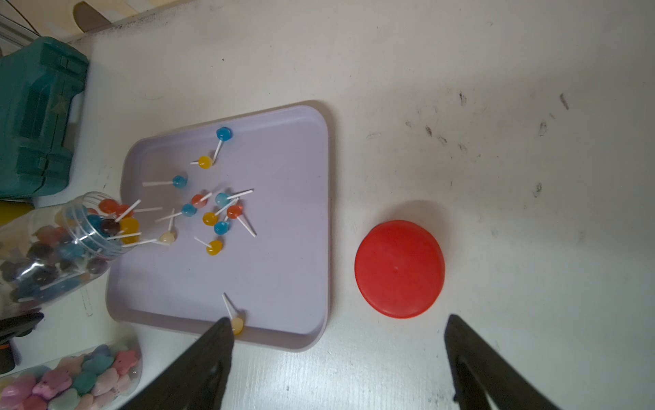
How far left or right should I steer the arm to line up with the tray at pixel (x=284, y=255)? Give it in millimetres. 51 millimetres to the left, more or less.
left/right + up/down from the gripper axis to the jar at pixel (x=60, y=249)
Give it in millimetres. Go 257 millimetres to the left and 46 millimetres down.
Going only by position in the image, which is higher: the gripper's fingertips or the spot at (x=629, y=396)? In the image, the gripper's fingertips appear higher than the spot at (x=629, y=396).
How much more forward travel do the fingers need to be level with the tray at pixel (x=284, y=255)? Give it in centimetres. The tray at pixel (x=284, y=255) is 12.3 centimetres ahead.
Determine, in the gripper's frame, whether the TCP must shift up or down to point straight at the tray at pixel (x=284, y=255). The gripper should go down.
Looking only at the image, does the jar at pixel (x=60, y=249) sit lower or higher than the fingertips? In the image, the jar at pixel (x=60, y=249) appears higher than the fingertips.
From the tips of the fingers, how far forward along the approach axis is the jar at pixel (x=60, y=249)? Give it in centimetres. 10.9 centimetres forward.
